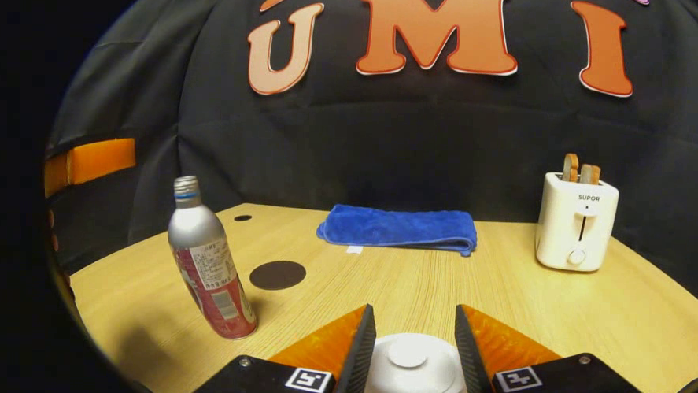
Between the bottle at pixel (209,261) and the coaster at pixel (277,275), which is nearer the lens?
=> The bottle is nearer.
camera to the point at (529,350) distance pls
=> Depth: 6.8 centimeters.
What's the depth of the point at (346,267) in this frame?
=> The point at (346,267) sits about 41.2 centimeters away.
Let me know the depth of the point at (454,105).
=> Estimated at 47.1 centimeters.
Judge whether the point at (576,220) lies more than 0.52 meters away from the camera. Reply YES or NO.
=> NO
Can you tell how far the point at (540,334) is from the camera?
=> I'd estimate 17.6 centimeters.
